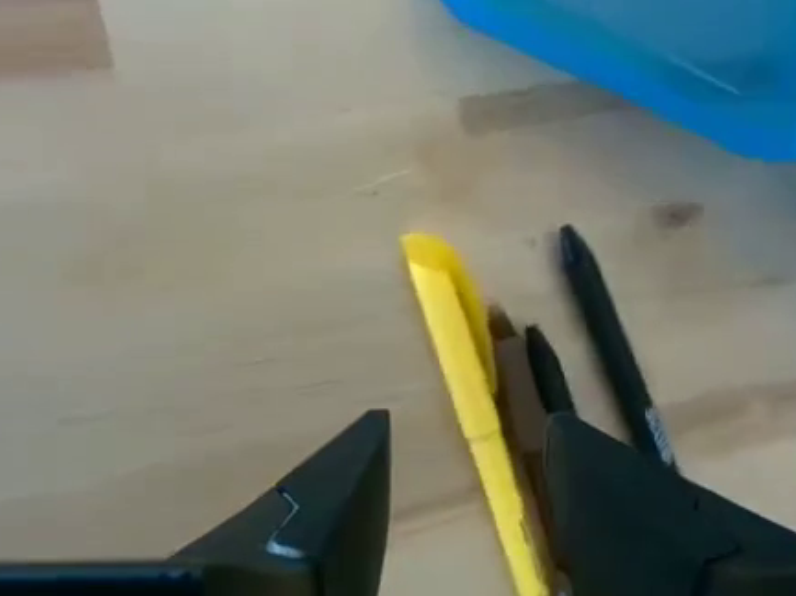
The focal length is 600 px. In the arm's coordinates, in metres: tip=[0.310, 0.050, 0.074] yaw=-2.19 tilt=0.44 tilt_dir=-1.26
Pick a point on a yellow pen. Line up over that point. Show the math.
Yellow pen: at (469, 394)
Spot straight below the gripper: (381, 396)
Offset right in the image ~ 0.025 m
Offset up in the image ~ 0.001 m
Image right, in the arm's axes = (cos(yaw), sin(yaw)) = (cos(-2.19), sin(-2.19)) = (-0.580, -0.814)
Image up, in the arm's axes = (-sin(yaw), cos(yaw)) = (0.814, -0.580)
Move = offset right * image right + offset up * image up = 0.025 * (-0.580, -0.814) + 0.001 * (0.814, -0.580) = (-0.014, -0.021) m
New position = tip + move = (0.310, 0.050) + (-0.014, -0.021) = (0.296, 0.029) m
Length of the move = sqrt((-0.014)**2 + (-0.021)**2) = 0.025 m
Lined up before moving (within 0.02 m)? 0.025 >= 0.02, so no
